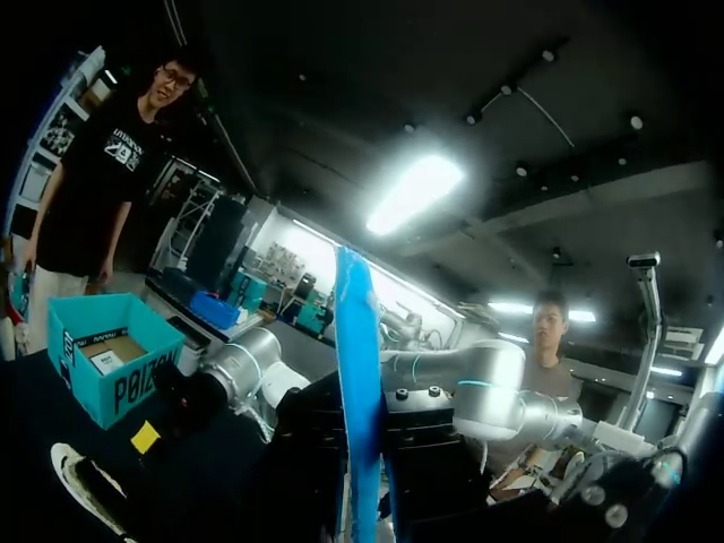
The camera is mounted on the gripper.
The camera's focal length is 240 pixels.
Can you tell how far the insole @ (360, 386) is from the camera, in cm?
8.0 cm

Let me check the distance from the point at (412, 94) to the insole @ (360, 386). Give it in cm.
230.3 cm

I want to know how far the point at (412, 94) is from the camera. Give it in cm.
165.4 cm

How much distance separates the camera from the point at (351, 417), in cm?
7.7 cm

